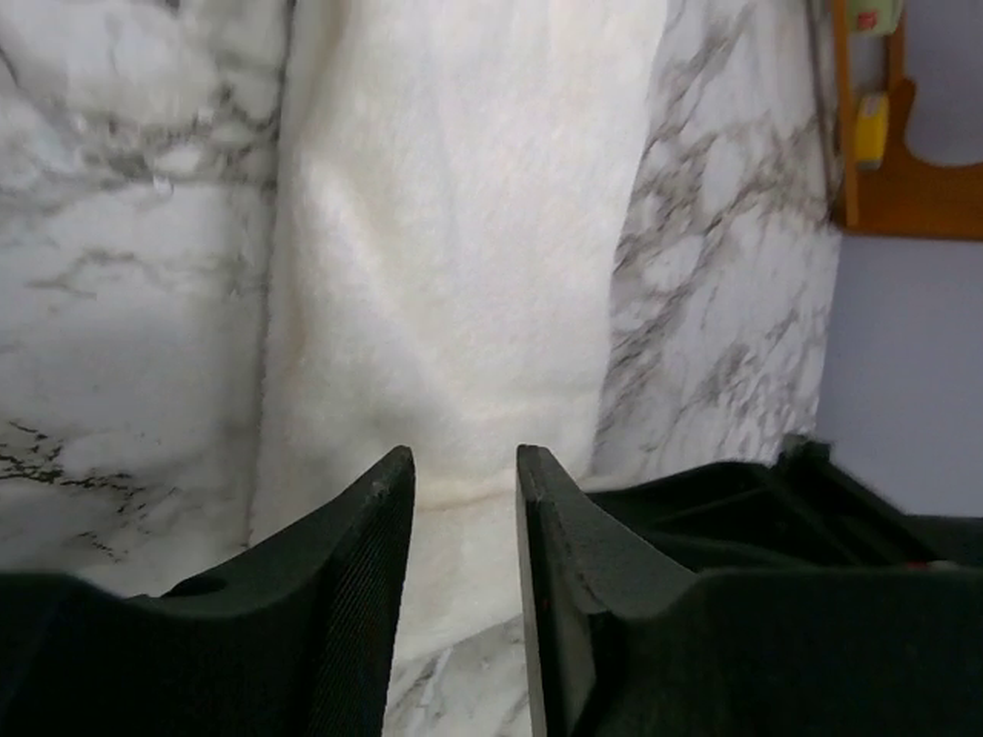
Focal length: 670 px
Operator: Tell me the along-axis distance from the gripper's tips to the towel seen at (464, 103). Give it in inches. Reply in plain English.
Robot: The forward offset of the towel seen at (464, 103) from the gripper's fingertips along the approach axis is 3.6 inches.
